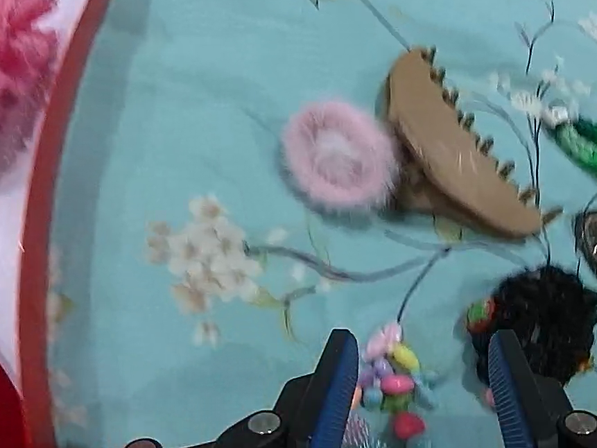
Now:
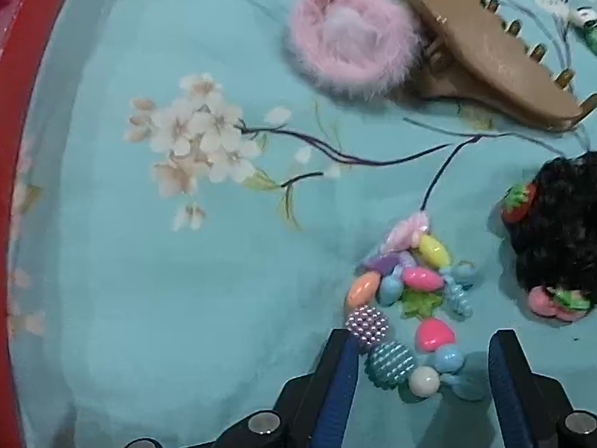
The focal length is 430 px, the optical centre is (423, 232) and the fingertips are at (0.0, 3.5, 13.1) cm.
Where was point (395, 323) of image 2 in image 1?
[375, 422]
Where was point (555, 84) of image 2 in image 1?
[520, 200]
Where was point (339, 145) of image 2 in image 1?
[329, 261]
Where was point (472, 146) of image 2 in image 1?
[443, 259]
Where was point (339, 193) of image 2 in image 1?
[329, 305]
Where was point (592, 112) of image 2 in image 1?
[553, 220]
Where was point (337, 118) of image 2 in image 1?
[327, 235]
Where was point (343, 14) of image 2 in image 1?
[333, 140]
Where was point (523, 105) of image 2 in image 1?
[489, 223]
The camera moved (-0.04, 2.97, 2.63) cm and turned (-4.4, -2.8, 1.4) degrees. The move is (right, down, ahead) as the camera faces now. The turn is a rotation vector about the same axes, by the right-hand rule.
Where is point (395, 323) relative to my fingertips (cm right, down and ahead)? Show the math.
Same point in image 1: (375, 422)
Lens distortion: too large to triangulate
Estimated depth ~ 13.0 cm
Right of the camera = (x - centre x) * depth / focal length = (395 - 423) * 13.0 / 430 = -0.8 cm
Down from the camera = (y - centre y) * depth / focal length = (323 - 232) * 13.0 / 430 = 2.8 cm
Offset = (right, down, depth) - fingertips = (-0.8, 2.8, 13.0) - (0.0, 3.5, 13.1) = (-0.8, -0.7, -0.1) cm
Would closing now pinch that exact spot? yes
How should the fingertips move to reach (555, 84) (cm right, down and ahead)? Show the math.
Same point in image 1: (520, 200)
Lens distortion: too large to triangulate
Estimated depth ~ 16.0 cm
Right of the camera ~ 5.3 cm
Down from the camera ~ -6.0 cm
Offset = (right, down, depth) - fingertips = (5.3, -6.0, 16.0) - (0.0, 3.5, 13.1) = (5.3, -9.5, 2.9) cm
Would closing now pinch that exact spot? no
